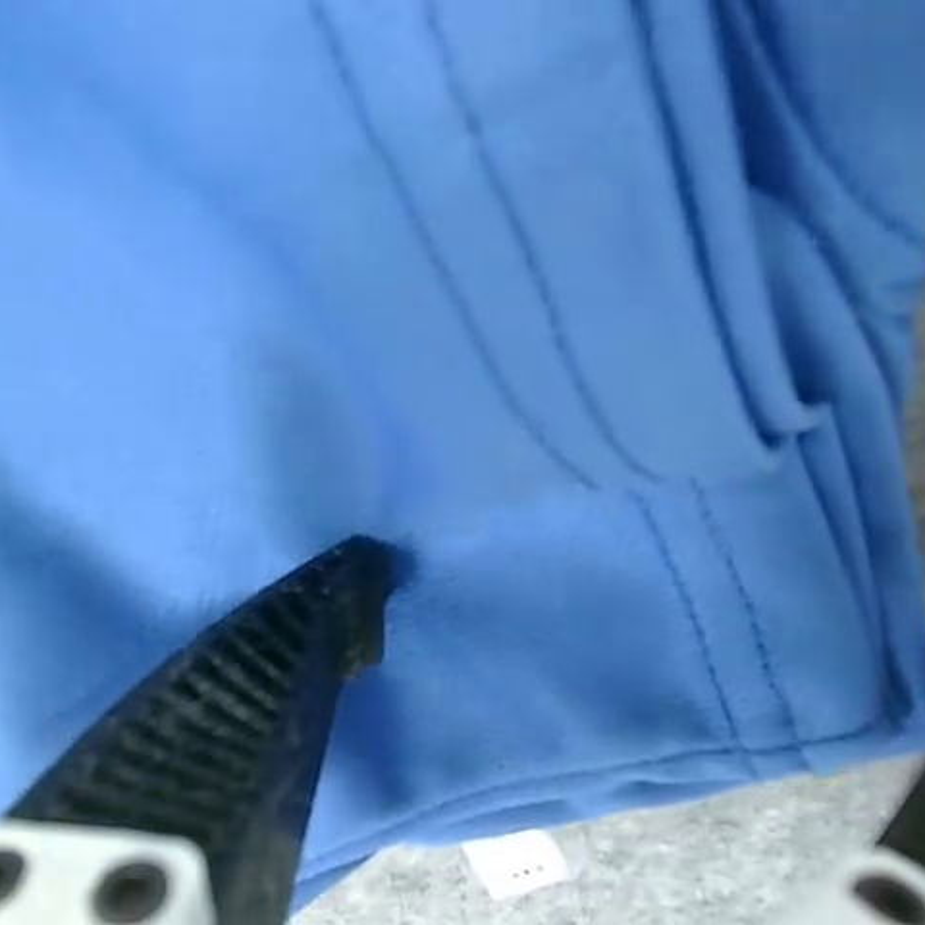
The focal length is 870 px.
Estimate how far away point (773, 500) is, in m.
0.119
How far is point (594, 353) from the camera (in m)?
0.111
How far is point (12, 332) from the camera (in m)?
0.121
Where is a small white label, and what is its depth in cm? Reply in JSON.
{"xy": [513, 862], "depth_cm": 17.0}
